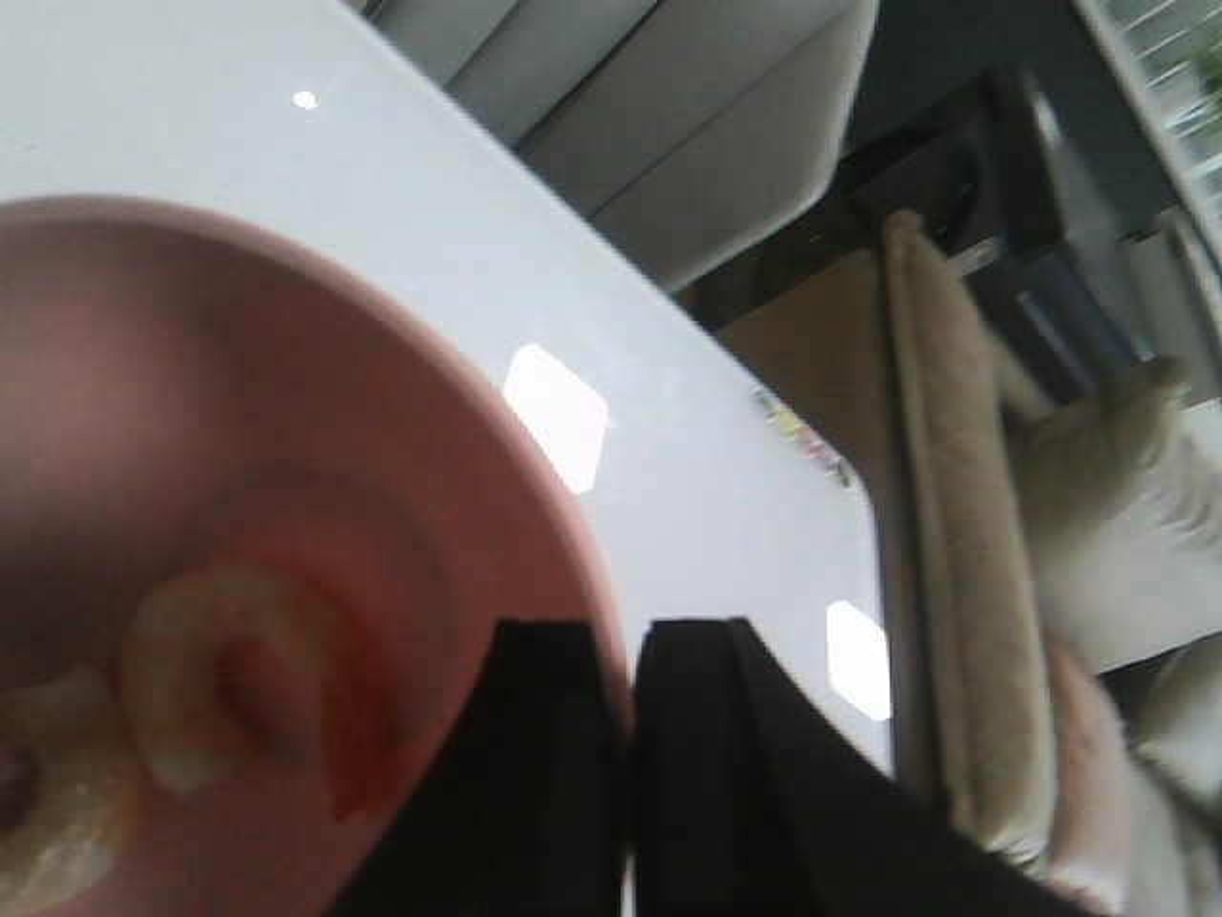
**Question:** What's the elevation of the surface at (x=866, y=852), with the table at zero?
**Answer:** 29.6 cm

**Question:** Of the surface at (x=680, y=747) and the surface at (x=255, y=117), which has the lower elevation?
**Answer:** the surface at (x=255, y=117)

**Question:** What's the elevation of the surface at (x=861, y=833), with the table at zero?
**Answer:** 29.5 cm

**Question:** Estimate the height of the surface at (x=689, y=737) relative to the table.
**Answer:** 27.6 cm

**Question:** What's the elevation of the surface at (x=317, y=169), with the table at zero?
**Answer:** 0.0 cm

